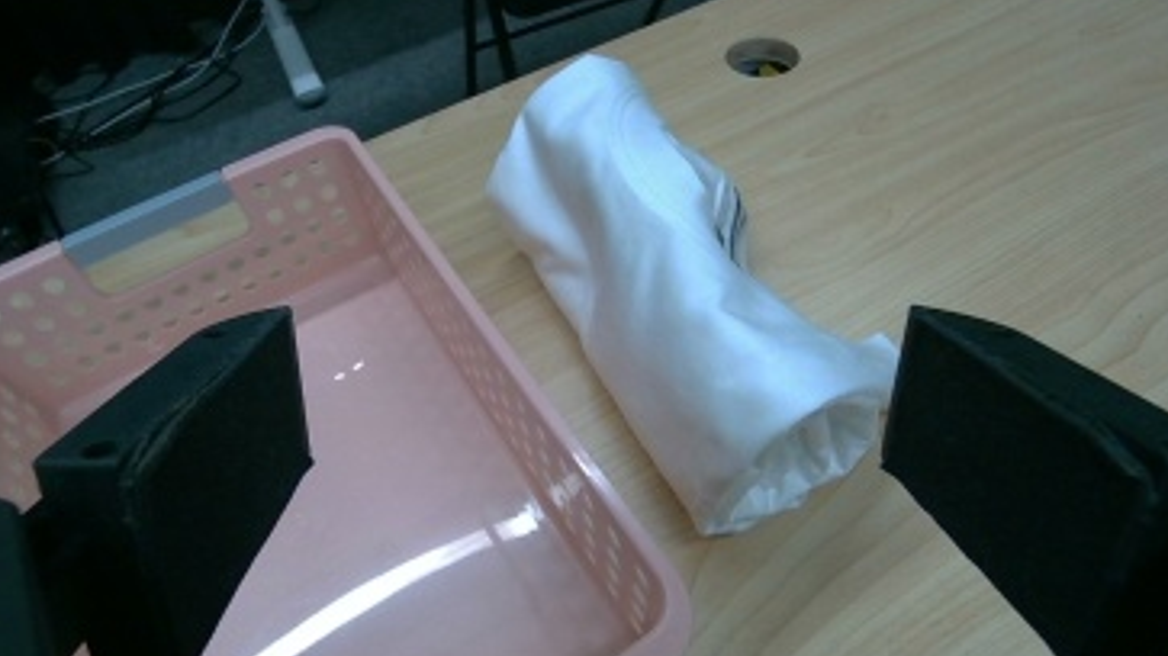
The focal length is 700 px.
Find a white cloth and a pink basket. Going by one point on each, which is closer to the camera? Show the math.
White cloth: at (751, 393), depth ≈ 22.3 cm
Pink basket: at (461, 593), depth ≈ 28.3 cm
Depths: 22.3 < 28.3
Closer: white cloth
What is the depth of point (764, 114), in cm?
44.4
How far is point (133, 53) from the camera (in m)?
1.92
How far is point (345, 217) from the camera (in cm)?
38.0
